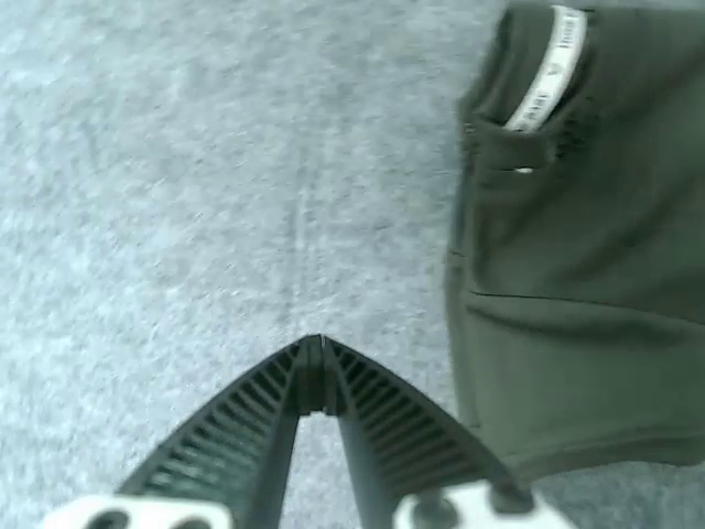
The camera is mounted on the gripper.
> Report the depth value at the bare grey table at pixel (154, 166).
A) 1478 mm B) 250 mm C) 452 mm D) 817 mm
B) 250 mm
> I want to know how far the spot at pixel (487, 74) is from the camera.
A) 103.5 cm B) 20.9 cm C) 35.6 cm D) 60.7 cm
B) 20.9 cm
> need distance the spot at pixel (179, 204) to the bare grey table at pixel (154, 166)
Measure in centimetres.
2.2 cm
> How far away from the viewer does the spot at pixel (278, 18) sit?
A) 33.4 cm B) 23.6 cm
B) 23.6 cm
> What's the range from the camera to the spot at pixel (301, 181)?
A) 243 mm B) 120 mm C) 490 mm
A) 243 mm
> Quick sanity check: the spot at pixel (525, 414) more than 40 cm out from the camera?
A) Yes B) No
B) No
